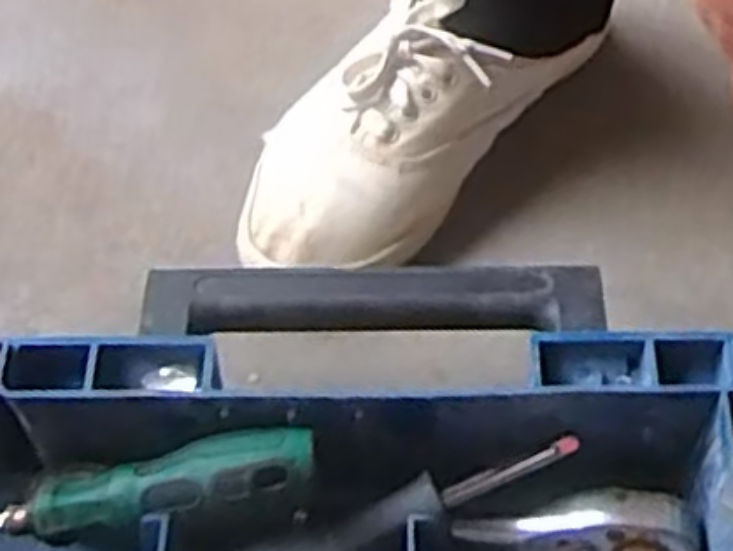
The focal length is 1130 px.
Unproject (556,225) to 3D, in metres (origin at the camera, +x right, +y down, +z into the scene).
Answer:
(0.094, -0.025, 0.555)

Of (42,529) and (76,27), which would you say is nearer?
(42,529)

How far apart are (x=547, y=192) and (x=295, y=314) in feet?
0.56

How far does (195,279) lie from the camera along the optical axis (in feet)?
1.49

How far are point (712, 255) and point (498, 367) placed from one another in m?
0.12

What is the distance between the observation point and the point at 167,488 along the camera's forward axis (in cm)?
40.3

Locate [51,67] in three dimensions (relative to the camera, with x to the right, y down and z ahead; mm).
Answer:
(-171, -113, 624)

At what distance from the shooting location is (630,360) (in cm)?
42.2

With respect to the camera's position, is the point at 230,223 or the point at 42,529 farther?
the point at 230,223

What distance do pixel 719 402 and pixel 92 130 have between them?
356 millimetres

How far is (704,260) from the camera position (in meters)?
0.54

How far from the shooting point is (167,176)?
22.70 inches

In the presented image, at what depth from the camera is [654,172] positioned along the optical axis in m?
0.57

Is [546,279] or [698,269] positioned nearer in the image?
[546,279]

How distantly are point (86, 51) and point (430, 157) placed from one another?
0.22 m

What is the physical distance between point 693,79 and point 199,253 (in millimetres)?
279

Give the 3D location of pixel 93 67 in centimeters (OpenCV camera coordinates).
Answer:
(-14.7, -11.3, 62.0)

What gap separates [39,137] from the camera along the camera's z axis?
0.60 meters

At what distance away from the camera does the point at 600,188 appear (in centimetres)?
56.7

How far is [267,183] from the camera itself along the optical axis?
1.781 feet

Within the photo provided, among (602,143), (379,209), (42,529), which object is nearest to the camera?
(42,529)

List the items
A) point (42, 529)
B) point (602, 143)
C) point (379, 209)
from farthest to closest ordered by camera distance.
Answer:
point (602, 143) > point (379, 209) > point (42, 529)

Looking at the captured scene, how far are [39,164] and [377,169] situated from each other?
18.5cm
